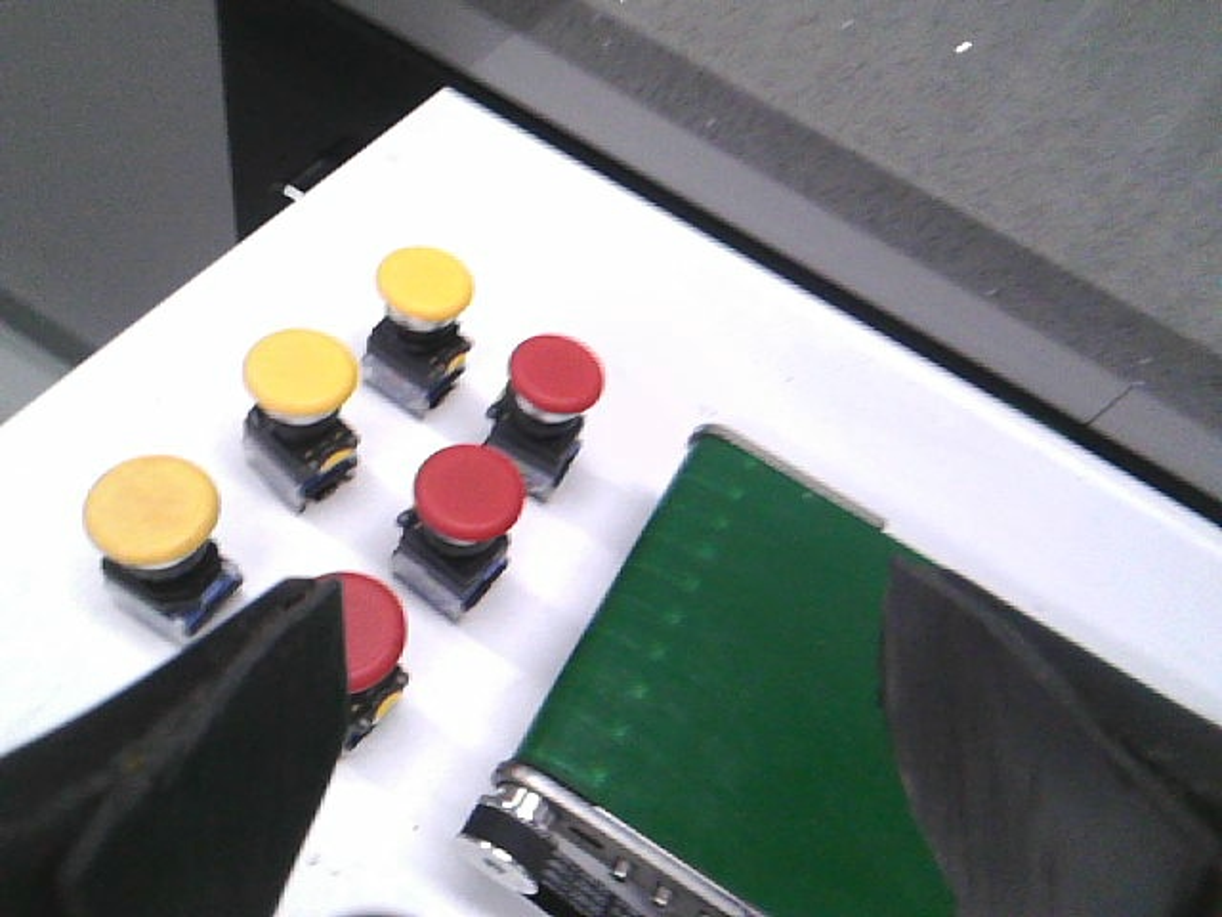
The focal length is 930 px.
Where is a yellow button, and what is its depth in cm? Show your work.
Position in the image: (155, 507)
Opposite edges: (151, 457), (151, 566)
Size in pixels = 566 − 457 = 109 px
Physical size ≈ 3.6 cm
Distance from the camera = focal length × physical size ÷ size in pixels = 930 × 3.6 ÷ 109 = 30.7 cm
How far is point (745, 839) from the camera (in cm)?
28.3
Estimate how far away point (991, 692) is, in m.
0.09
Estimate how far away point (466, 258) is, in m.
0.48
